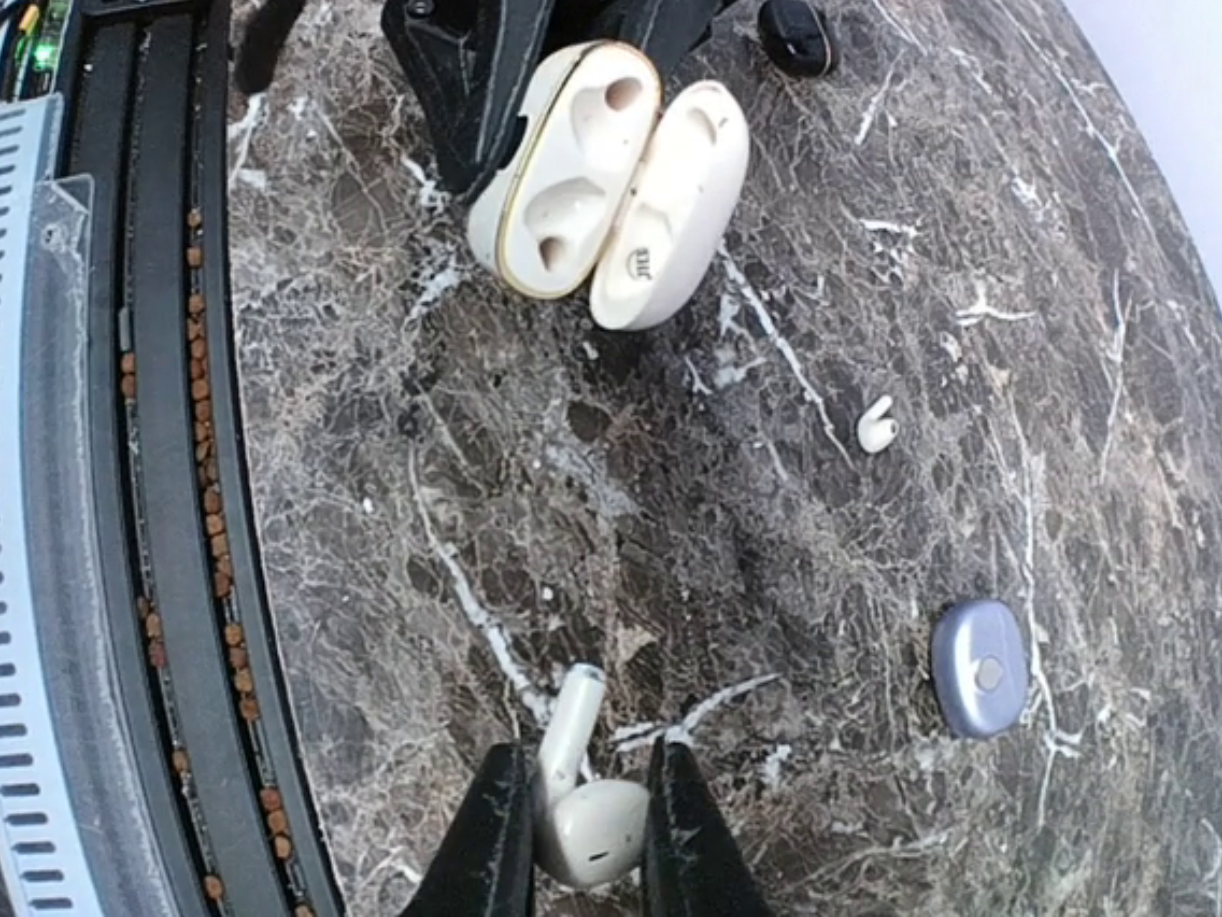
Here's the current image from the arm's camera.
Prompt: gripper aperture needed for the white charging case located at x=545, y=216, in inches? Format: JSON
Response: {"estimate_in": 0.9}

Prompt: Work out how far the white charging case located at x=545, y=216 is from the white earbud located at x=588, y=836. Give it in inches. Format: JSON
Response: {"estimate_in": 4.2}

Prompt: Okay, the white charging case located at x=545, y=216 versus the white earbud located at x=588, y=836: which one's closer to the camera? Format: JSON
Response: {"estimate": "white earbud"}

